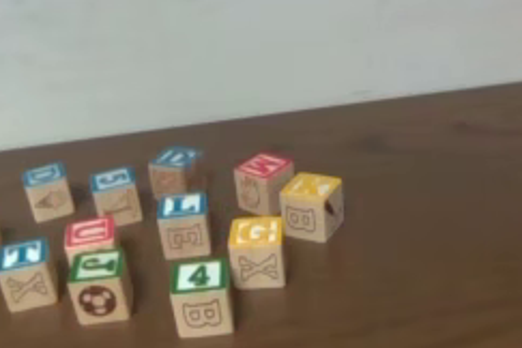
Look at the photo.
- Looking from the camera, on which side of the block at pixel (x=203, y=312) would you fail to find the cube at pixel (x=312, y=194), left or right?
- left
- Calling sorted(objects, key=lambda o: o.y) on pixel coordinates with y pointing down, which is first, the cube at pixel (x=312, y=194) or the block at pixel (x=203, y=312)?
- the cube
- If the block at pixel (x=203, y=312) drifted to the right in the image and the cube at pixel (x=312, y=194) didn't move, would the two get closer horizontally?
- yes
